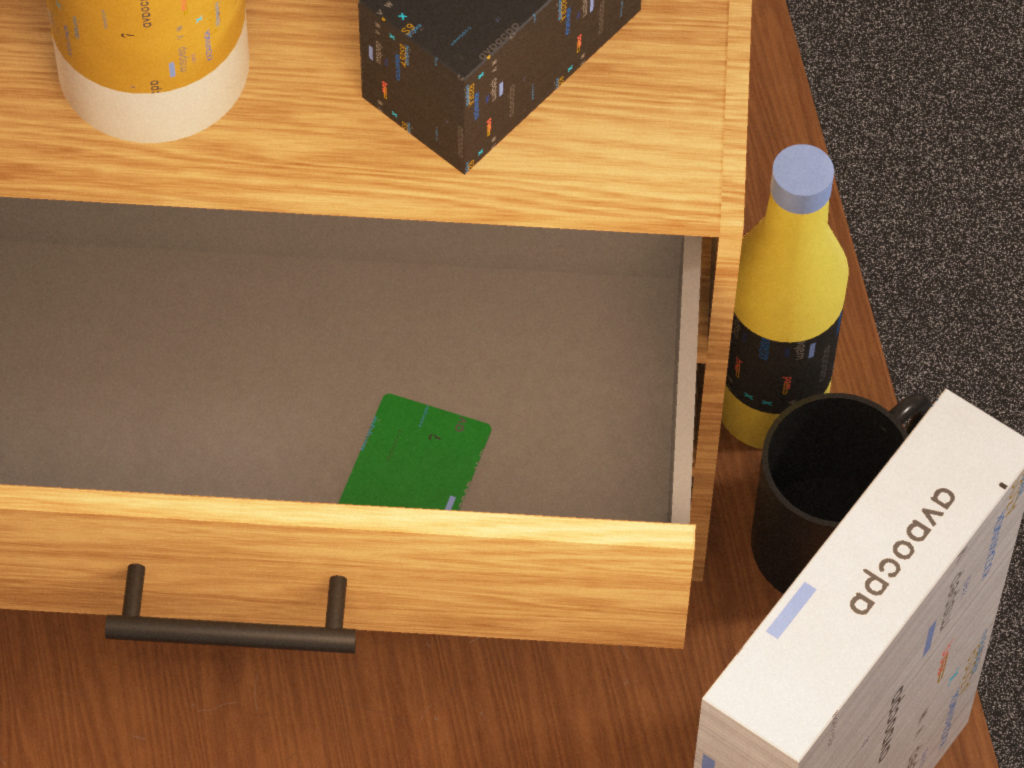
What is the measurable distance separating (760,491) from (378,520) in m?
0.369

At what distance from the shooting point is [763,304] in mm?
1981

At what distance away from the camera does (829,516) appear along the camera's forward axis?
81.82 inches

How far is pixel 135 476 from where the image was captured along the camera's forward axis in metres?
1.817

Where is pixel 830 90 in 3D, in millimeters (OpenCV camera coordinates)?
(245, -226, 3014)

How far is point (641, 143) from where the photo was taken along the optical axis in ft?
5.836

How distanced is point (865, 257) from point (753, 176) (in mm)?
762

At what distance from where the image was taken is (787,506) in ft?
6.505

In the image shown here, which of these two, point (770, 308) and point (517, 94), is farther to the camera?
point (770, 308)

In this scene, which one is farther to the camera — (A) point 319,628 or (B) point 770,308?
(B) point 770,308

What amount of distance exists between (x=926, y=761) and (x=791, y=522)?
5.46 inches

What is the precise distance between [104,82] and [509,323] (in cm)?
24.1

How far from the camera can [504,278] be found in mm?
1872

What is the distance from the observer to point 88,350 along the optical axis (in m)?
1.850

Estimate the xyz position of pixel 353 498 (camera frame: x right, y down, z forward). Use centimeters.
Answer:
(-7.3, 5.3, 181.1)

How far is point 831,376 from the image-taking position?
6.804 ft

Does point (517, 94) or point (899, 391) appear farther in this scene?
point (899, 391)
